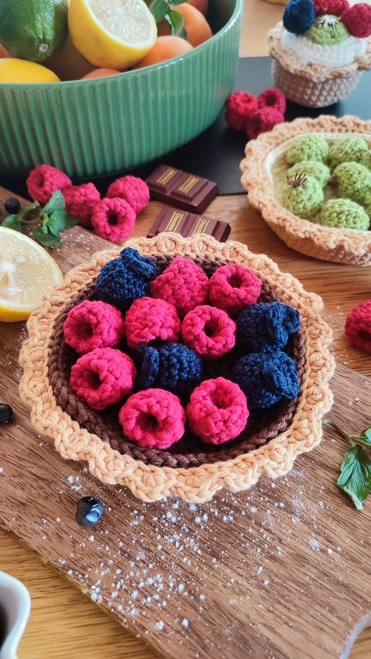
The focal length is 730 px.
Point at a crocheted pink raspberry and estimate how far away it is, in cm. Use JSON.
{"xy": [152, 418], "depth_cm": 33.3}
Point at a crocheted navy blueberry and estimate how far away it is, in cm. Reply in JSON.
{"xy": [167, 368], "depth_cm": 34.2}
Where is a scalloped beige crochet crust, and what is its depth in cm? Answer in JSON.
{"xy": [193, 476], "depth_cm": 32.8}
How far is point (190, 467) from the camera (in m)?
0.336
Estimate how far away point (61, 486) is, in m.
0.368
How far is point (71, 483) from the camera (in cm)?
36.9
